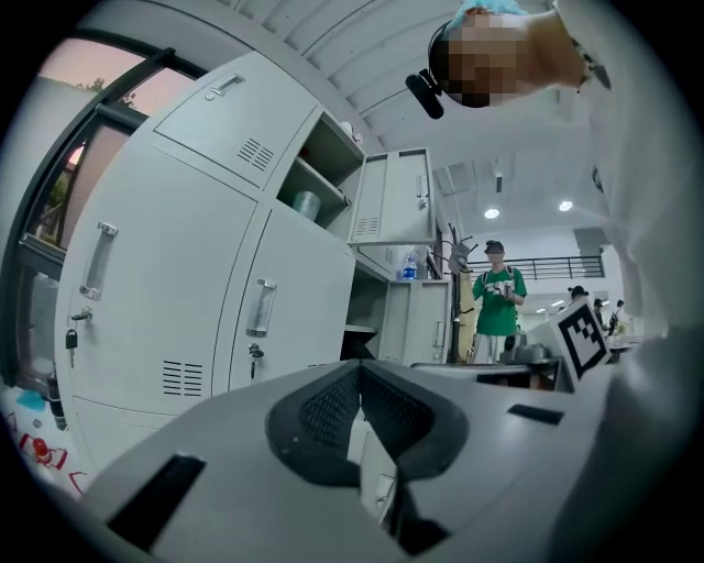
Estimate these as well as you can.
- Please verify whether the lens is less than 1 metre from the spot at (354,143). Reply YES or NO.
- YES.
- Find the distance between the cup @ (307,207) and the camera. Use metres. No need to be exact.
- 0.43 metres.
